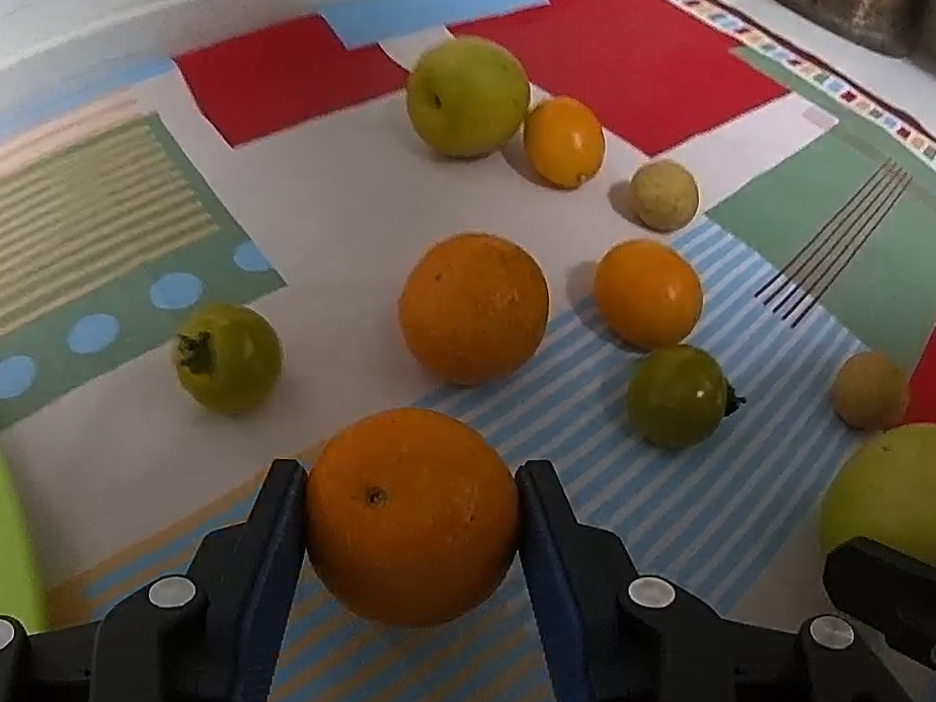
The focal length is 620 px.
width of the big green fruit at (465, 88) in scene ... 48 mm
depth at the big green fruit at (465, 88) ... 223 mm
